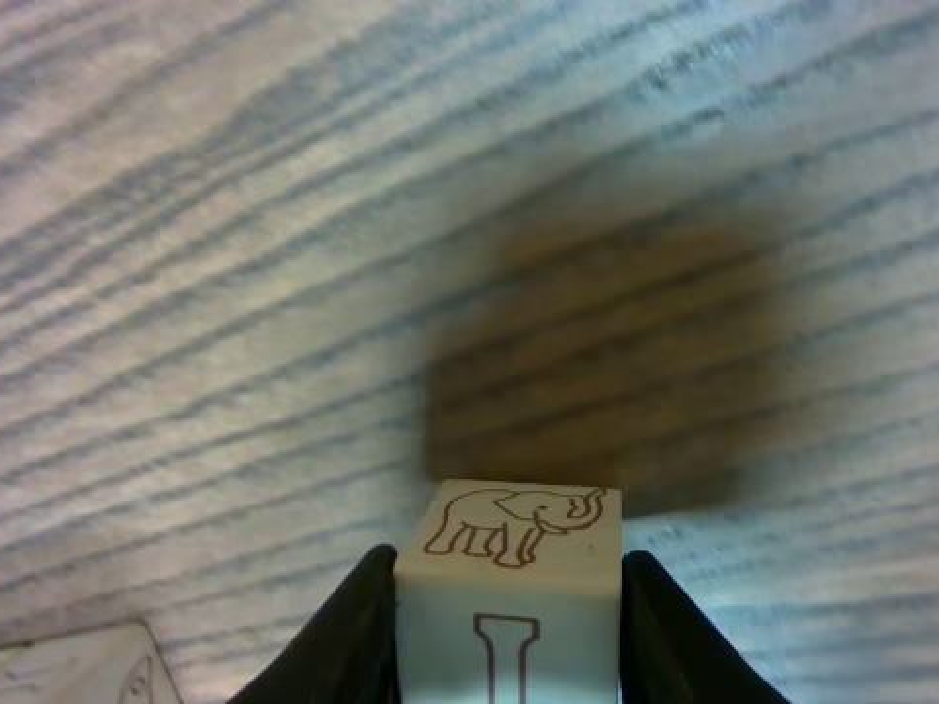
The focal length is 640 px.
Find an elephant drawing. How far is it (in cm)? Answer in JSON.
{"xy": [499, 521], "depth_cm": 9.7}
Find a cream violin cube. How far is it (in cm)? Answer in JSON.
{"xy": [507, 570], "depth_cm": 8.3}
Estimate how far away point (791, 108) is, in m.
0.092
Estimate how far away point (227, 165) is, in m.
0.107
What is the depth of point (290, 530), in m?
0.120
